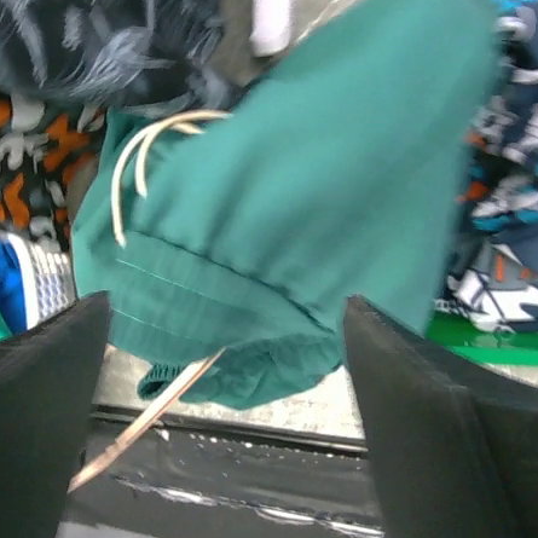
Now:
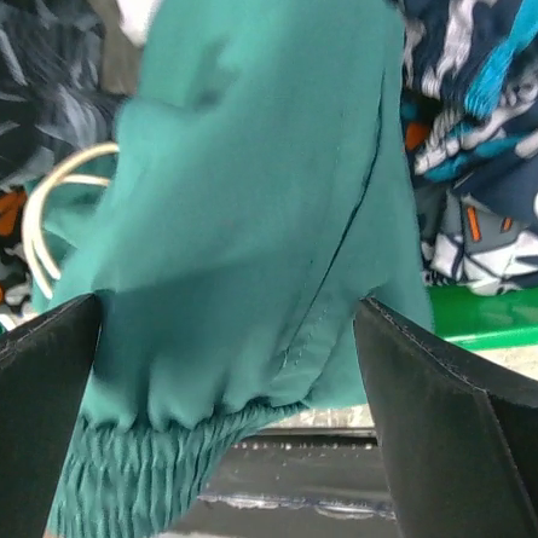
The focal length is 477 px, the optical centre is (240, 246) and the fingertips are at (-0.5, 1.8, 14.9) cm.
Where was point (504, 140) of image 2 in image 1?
out of view
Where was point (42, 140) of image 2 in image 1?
[185, 88]
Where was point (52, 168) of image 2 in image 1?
[174, 114]
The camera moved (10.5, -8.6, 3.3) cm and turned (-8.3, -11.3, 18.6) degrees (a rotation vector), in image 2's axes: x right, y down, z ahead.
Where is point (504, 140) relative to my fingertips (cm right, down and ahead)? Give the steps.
Match in image 1: out of view, so can't triangulate
Estimated depth ≈ 23.3 cm
Right of the camera ≈ 13.1 cm
Down from the camera ≈ -5.2 cm
From the fingertips = (right, down, depth) - fingertips = (13.1, -5.2, 23.3) - (-0.5, 1.8, 14.9) = (13.6, -7.0, 8.4) cm
Is that point where the fingertips would close? no
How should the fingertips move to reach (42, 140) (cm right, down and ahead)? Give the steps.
Match in image 1: (185, 88)
Lens distortion: small
Without the rotation = (185, 88) rotated by (8.3, 11.3, -18.6) degrees = (216, 23)
Shift in x = 216 - 42 = 174 px
Pixels from centre = 216 - 240 = -24 px
Depth = (focal length · move right - pixels from centre · move ahead) / shift = (477 · 10.5 - (-24) · 3.3) / 174 = (5008.5 - (-79.2)) / 174 = 5087.7 / 174 = 29.2 cm
Right of the camera = (x - centre x) · depth / focal length = (42 - 240) · 29.2 / 477 = -12.1 cm
Down from the camera = (y - centre y) · depth / focal length = (140 - 246) · 29.2 / 477 = -6.5 cm
From the fingertips = (right, down, depth) - fingertips = (-12.1, -6.5, 29.2) - (-0.5, 1.8, 14.9) = (-11.6, -8.3, 14.3) cm
Is that point where the fingertips would close? no
